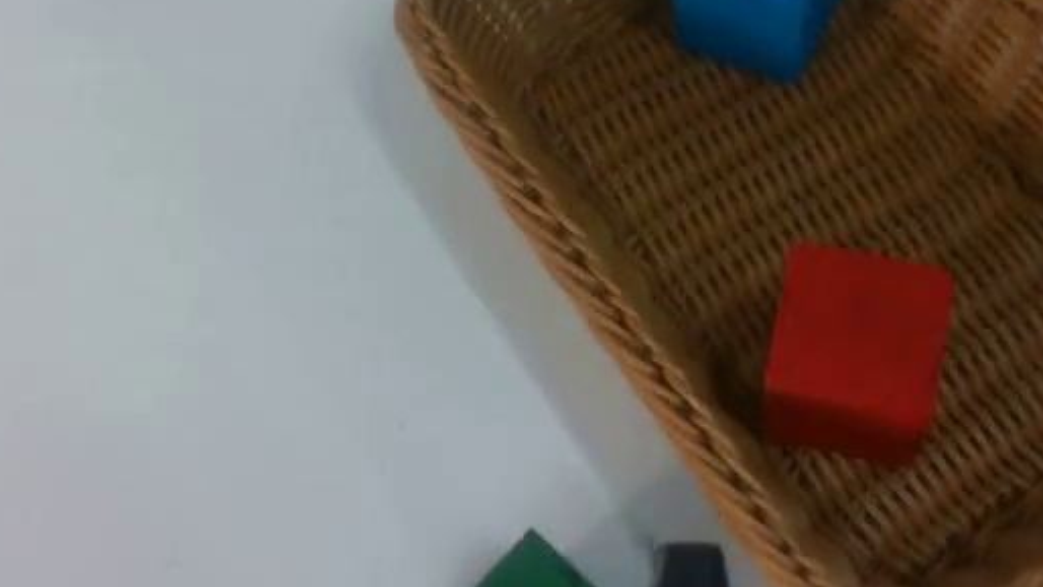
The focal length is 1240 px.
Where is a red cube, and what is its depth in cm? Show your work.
Location: (861, 323)
Edges: (838, 452), (875, 254)
Apparent size = √((875 − 838)² + (452 − 254)²) = 201 px
True size ≈ 6.5 cm
Distance = focal length × true size ÷ apparent size = 1240 × 6.5 ÷ 201 = 40.1 cm
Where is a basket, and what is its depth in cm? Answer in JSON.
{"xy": [975, 126], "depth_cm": 45.5}
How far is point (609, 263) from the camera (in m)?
0.39
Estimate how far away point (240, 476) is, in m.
0.42
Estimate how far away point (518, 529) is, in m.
0.41
